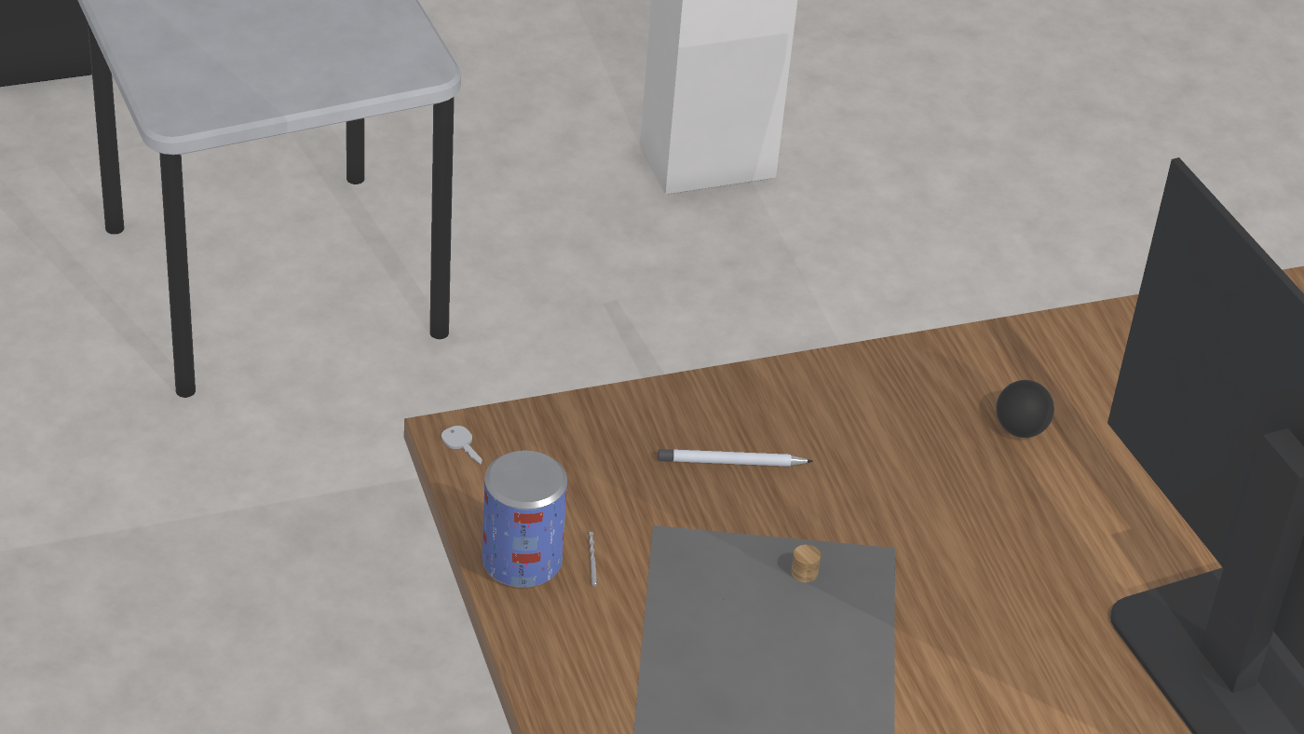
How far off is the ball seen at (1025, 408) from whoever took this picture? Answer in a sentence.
It's 8.8 feet away.

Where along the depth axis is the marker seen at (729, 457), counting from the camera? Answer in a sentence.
It's 8.7 feet away.

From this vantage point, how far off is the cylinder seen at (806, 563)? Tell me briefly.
8.3 feet.

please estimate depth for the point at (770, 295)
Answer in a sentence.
The camera is 13.6 feet from the point at (770, 295).

